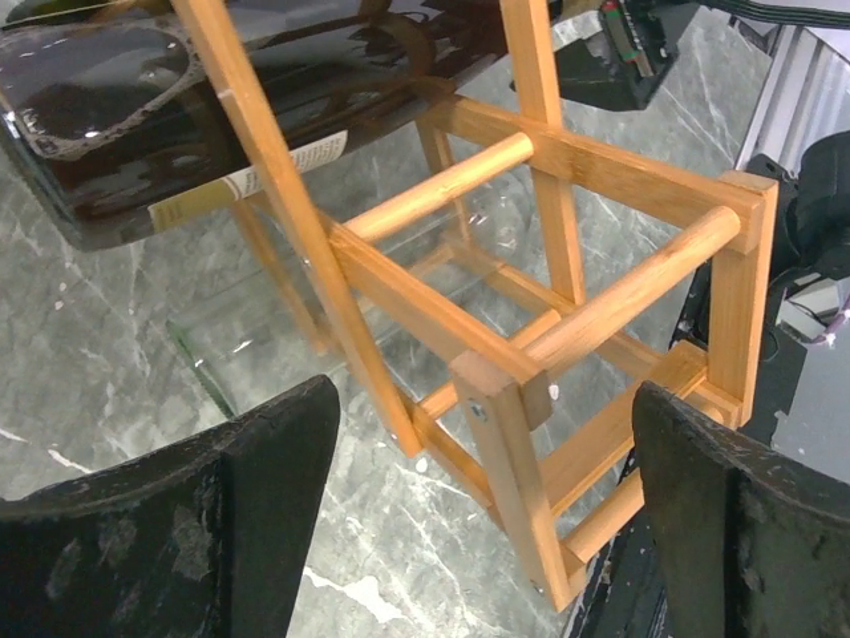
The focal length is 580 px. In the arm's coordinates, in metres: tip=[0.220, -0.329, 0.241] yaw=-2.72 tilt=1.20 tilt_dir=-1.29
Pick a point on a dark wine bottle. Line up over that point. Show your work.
Dark wine bottle: pixel (84, 80)
Going straight down, the gripper lands at: (483, 389)
Gap right in the image ≈ -0.118 m
Gap up in the image ≈ 0.094 m
Image right, in the arm's axes = (cos(yaw), sin(yaw)) = (cos(-2.72), sin(-2.72)) = (-0.912, -0.409)
Image up, in the arm's axes = (-sin(yaw), cos(yaw)) = (0.409, -0.912)
Move = gap right × image right + gap up × image up = -0.118 × (-0.912, -0.409) + 0.094 × (0.409, -0.912) = (0.146, -0.037) m
Target = tip + move = (0.220, -0.329) + (0.146, -0.037) = (0.366, -0.366) m
Length of the move = √(0.146² + (-0.037)²) = 0.151 m
Lined up before moving (within 0.02 m)? 0.151 ≥ 0.02, so no
